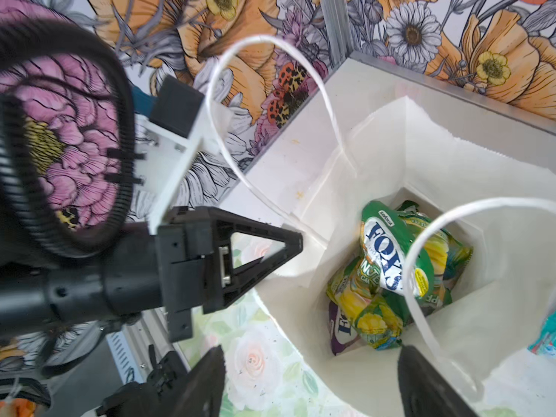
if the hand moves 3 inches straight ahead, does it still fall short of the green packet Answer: Yes
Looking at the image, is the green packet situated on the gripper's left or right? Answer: right
